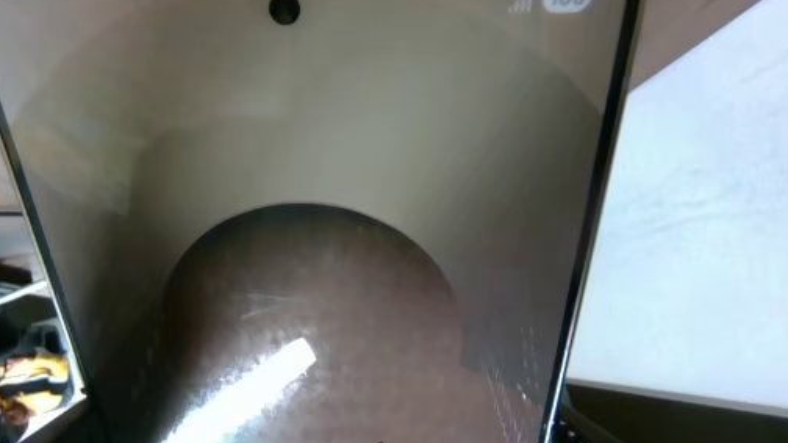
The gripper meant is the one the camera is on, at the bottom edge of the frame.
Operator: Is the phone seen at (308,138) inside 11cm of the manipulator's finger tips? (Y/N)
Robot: Y
